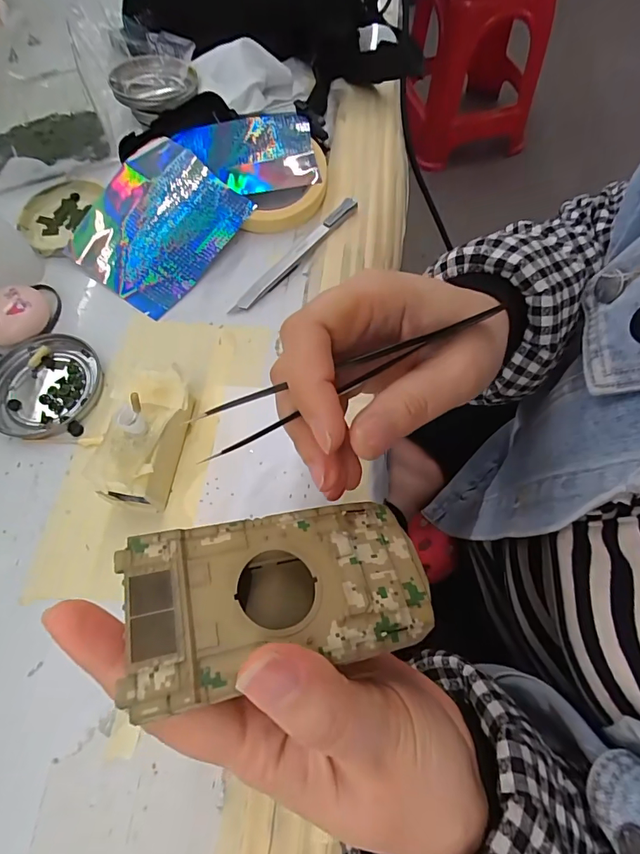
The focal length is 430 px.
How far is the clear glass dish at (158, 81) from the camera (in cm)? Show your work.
Endpoints: (108, 84), (198, 84)
Physical size ≈ 8.4 cm
Size in pixels = 198 - 108 = 90 px
Distance = focal length * physical size / size in pixels = 430 * 8.4 / 90 = 40.1 cm
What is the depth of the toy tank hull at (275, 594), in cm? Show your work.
Endpoints: (115, 696), (432, 603)
Physical size ≈ 11.0 cm
Size in pixels = sqrt((432 - 115)^2 + (696 - 603)^2) = 330 px
Distance = focal length * physical size / size in pixels = 430 * 11.0 / 330 = 14.3 cm
